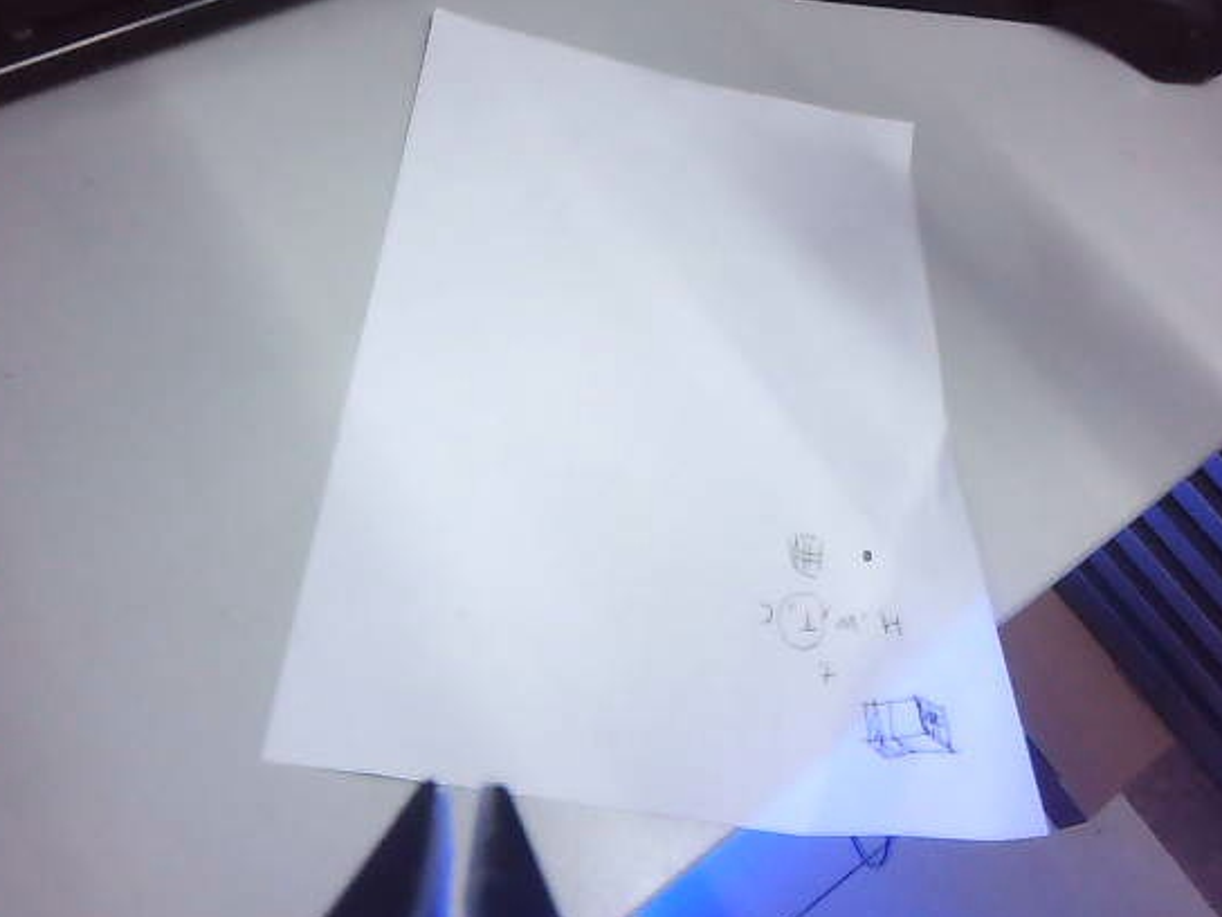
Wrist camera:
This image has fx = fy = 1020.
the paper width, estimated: 21.2 centimetres
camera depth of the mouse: 50.6 centimetres
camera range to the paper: 33.5 centimetres
